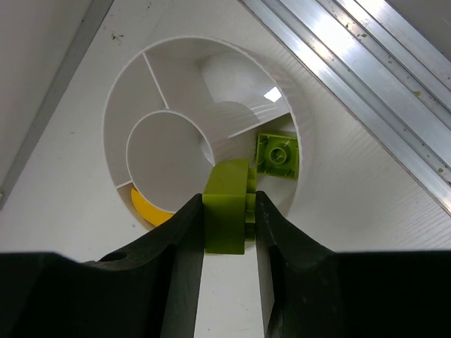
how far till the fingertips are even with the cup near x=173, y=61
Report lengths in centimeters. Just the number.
10.1
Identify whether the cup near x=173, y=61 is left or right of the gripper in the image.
left
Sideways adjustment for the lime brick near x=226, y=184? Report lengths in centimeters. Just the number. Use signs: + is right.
-0.2
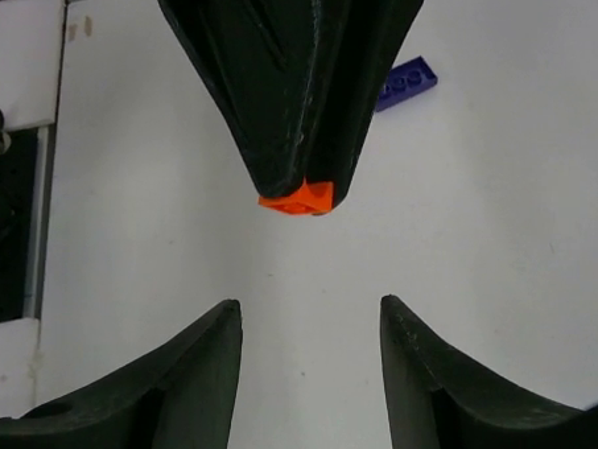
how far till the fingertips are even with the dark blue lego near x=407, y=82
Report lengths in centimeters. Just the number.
33.7
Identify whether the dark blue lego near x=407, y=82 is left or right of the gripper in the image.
right
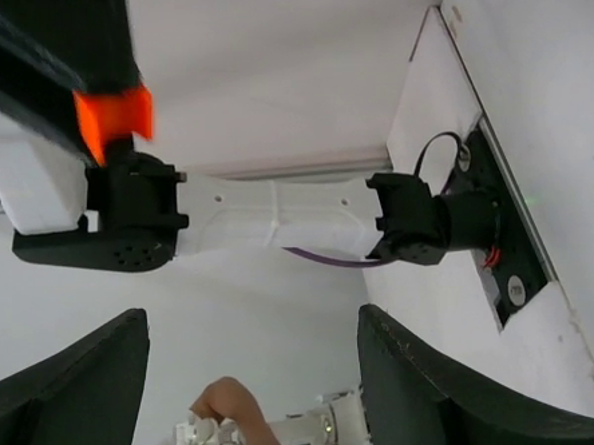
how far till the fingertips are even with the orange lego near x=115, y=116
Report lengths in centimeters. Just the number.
2.6
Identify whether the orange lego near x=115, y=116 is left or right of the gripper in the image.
left
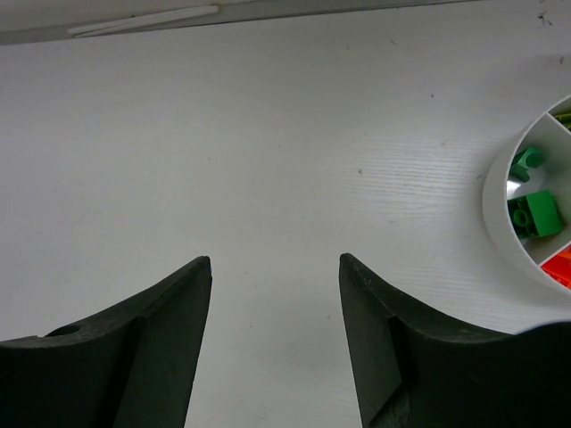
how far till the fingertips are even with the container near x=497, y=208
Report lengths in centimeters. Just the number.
8.9
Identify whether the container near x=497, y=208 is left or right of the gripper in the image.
right
